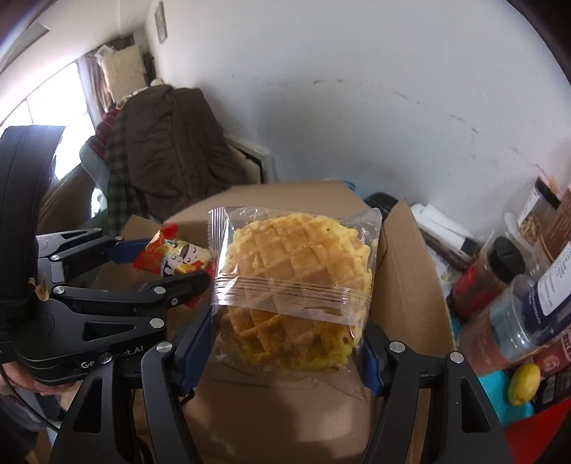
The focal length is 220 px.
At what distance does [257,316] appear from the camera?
0.089 metres

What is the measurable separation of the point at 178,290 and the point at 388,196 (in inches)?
16.05

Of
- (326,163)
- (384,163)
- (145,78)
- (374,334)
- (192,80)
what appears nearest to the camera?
(374,334)

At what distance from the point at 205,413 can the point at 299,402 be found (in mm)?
95

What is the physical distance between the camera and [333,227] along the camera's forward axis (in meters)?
0.101

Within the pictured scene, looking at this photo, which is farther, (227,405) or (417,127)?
(417,127)

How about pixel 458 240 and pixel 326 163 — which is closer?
pixel 458 240

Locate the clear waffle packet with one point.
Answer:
(293, 285)

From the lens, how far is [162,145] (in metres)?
0.533

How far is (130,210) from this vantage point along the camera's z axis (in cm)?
54.5

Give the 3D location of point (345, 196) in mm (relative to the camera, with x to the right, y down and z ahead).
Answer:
(85, -63, 281)

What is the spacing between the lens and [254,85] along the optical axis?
565 millimetres

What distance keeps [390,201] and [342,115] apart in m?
0.206

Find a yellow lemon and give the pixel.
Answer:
[524, 384]

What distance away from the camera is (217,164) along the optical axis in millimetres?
688

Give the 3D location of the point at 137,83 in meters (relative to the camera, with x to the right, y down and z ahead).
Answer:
(-1.674, -1.851, 1.608)

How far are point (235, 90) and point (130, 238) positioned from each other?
750 millimetres

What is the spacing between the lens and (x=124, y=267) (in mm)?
168

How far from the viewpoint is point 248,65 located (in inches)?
20.54
